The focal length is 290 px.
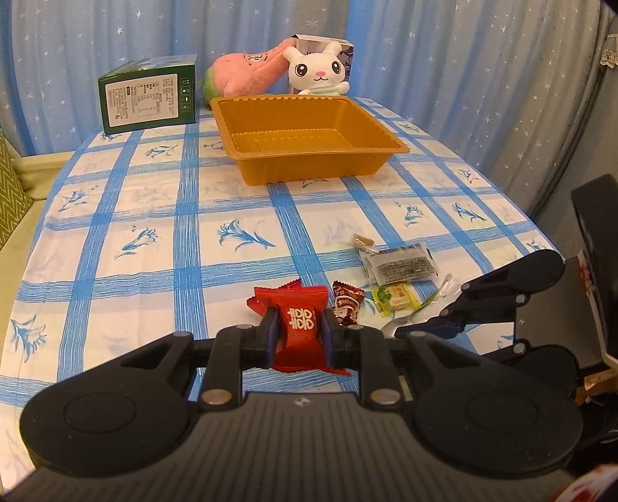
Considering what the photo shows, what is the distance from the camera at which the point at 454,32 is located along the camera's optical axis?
2.073ft

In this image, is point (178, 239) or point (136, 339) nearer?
point (136, 339)

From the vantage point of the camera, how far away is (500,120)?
2.876 ft

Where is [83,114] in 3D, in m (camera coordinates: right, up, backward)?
(-0.824, 0.491, -0.774)

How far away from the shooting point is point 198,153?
0.423 meters

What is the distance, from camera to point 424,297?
0.912 ft

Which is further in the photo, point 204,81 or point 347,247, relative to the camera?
point 204,81

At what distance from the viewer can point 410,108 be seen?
2.809ft

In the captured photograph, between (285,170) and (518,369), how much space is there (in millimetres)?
337

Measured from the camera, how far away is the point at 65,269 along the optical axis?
0.232 meters

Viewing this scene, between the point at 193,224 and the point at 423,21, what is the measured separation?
2.939 ft

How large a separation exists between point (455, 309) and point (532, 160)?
4.181 feet

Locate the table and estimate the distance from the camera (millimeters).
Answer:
(115, 216), 302 millimeters

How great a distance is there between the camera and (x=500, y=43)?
66.2 cm

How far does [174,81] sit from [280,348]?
53.0 cm

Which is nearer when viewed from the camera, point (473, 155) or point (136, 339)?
point (136, 339)

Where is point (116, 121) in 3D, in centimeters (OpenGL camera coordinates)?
(-37.0, 24.5, -45.1)

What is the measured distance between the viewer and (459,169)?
0.527 meters

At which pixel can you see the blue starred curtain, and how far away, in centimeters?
[443, 58], 70.9 centimeters
